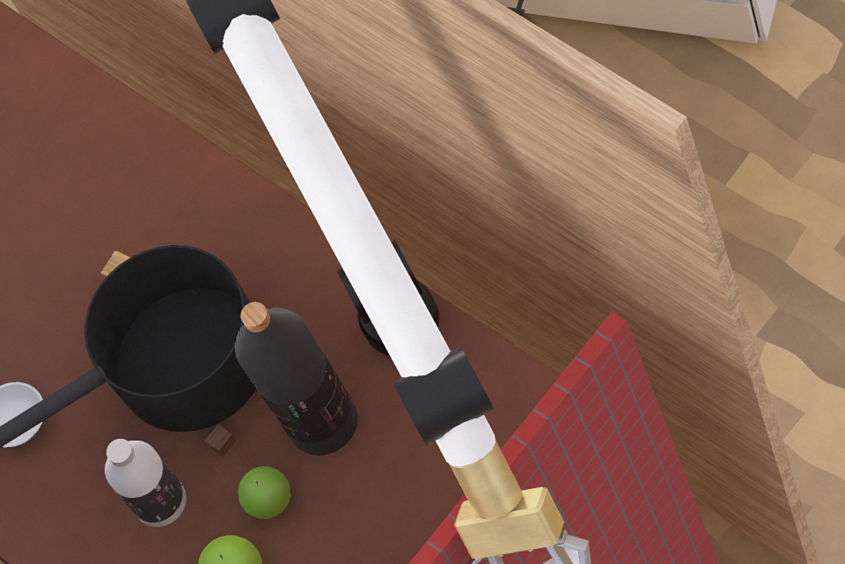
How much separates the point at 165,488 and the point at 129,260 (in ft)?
0.953

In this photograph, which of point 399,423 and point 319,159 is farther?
point 399,423

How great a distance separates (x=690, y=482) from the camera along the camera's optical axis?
430.2cm

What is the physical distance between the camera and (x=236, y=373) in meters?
3.601

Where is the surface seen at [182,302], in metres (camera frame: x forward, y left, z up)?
(3.738, 0.297, -0.026)

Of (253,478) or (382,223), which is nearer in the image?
(253,478)

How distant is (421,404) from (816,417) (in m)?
1.481

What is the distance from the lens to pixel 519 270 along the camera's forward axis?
3.973 metres

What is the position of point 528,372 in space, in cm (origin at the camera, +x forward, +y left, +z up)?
(359.9, -12.7, -10.8)

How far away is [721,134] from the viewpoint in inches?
181.72

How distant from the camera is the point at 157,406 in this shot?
359.3 centimetres

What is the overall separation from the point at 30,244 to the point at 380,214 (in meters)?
0.607

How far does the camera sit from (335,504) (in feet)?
11.745

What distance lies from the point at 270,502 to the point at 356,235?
579mm

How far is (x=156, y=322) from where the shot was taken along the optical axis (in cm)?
373.4

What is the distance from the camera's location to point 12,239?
3.837m

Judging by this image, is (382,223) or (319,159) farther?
(382,223)
